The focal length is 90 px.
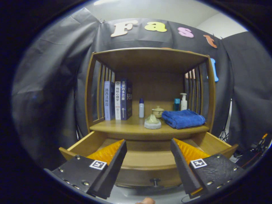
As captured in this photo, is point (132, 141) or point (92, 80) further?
point (92, 80)

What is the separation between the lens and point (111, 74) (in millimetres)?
605

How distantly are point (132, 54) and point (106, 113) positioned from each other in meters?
0.389

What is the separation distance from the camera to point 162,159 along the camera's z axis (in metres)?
0.283

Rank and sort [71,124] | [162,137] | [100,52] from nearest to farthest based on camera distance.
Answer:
1. [100,52]
2. [162,137]
3. [71,124]

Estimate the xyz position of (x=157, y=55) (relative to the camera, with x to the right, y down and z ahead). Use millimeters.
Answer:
(97, -271, 400)

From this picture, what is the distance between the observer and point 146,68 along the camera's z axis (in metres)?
0.591

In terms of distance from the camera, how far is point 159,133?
1.048ft

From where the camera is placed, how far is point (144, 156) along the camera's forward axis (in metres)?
0.318

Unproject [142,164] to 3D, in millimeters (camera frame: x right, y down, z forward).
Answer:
(13, 259, 268)

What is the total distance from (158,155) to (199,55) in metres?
0.567

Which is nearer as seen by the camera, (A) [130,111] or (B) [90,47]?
(A) [130,111]

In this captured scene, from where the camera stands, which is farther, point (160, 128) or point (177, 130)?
point (160, 128)

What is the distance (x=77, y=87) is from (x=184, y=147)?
2.675ft

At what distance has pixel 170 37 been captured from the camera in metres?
0.667

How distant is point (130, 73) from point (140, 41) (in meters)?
0.410

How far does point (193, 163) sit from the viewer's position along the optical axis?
0.177 feet

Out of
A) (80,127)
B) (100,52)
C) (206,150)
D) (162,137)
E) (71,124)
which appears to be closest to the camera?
(206,150)

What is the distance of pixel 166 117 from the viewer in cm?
43.8

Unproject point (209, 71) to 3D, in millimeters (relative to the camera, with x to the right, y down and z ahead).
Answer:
(333, -169, 305)

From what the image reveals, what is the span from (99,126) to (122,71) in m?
0.488

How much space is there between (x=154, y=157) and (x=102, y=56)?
1.948 ft

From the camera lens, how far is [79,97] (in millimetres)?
653
